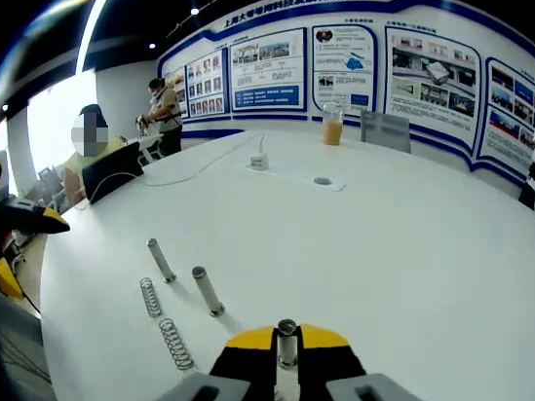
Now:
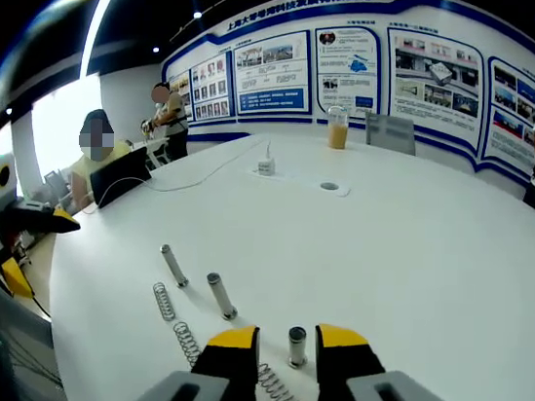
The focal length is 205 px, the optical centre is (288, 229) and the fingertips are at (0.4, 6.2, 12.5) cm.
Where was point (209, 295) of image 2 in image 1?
[194, 290]
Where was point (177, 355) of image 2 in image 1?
[163, 353]
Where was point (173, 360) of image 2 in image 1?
[160, 359]
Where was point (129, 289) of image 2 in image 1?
[117, 285]
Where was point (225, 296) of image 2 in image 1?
[212, 291]
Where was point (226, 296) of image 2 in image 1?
[213, 291]
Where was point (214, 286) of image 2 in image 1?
[200, 281]
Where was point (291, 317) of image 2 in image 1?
[278, 312]
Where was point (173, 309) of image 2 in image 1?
[160, 305]
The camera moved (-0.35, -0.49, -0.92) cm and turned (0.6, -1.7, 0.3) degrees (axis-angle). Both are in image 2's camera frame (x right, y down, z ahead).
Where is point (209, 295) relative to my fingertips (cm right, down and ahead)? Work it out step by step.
Same point in image 1: (194, 290)
Lens distortion: too large to triangulate
Depth by eye ≈ 21.1 cm
Right of the camera ≈ -9.0 cm
Down from the camera ≈ 7.4 cm
From the fingertips = (right, down, depth) − fingertips = (-9.0, 7.4, 21.1) − (0.4, 6.2, 12.5) = (-9.4, 1.2, 8.6) cm
Between the fingers? no
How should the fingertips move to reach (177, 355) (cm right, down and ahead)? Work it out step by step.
Same point in image 1: (163, 353)
Lens distortion: too large to triangulate
Depth by eye ≈ 14.7 cm
Right of the camera ≈ -10.5 cm
Down from the camera ≈ 12.0 cm
From the fingertips = (right, down, depth) − fingertips = (-10.5, 12.0, 14.7) − (0.4, 6.2, 12.5) = (-10.9, 5.8, 2.2) cm
Between the fingers? no
